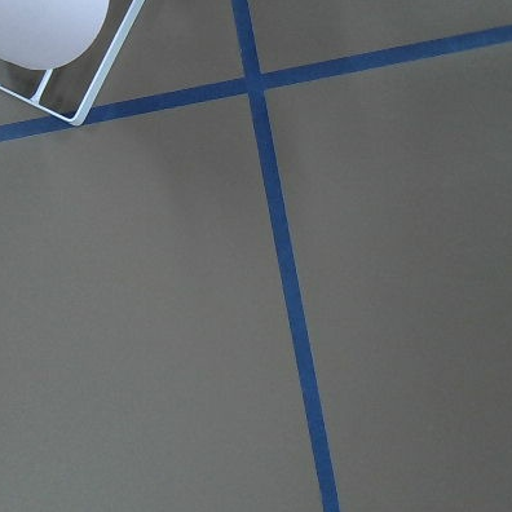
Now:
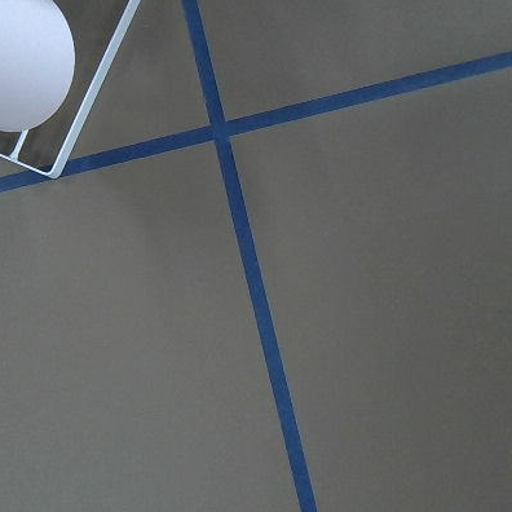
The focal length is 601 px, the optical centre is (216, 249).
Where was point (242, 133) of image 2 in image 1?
[277, 87]
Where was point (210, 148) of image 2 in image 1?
[243, 101]
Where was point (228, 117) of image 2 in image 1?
[263, 69]
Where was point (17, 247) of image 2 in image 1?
[34, 197]
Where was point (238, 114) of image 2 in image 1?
[274, 67]
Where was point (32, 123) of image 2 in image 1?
[60, 61]
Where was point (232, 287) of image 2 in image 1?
[258, 249]
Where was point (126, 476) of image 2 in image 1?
[139, 438]
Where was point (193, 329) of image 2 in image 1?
[215, 290]
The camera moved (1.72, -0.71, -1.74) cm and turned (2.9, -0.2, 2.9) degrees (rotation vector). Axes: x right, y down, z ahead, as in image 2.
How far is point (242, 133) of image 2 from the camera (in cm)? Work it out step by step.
Match in image 1: (277, 87)
Lens distortion: small
Without the rotation = (277, 87) rotated by (-2.9, 0.2, -2.9) degrees = (271, 116)
Parallax in x = 271 - 242 = 29 px
Pixels from centre = 271 - 216 = 55 px
Depth = (focal length * move right - pixels from centre * move ahead) / parallax = (601 * 1.72 - 55 * (-1.74)) / 29 = (1033.72 - (-95.7)) / 29 = 1129.42 / 29 = 38.9 cm
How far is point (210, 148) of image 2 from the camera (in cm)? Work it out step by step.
Match in image 1: (243, 101)
Lens distortion: small
Without the rotation = (243, 101) rotated by (-2.9, 0.2, -2.9) degrees = (238, 132)
Parallax in x = 238 - 210 = 28 px
Pixels from centre = 238 - 216 = 22 px
Depth = (focal length * move right - pixels from centre * move ahead) / parallax = (601 * 1.72 - 22 * (-1.74)) / 28 = (1033.72 - (-38.28)) / 28 = 1072 / 28 = 38.3 cm
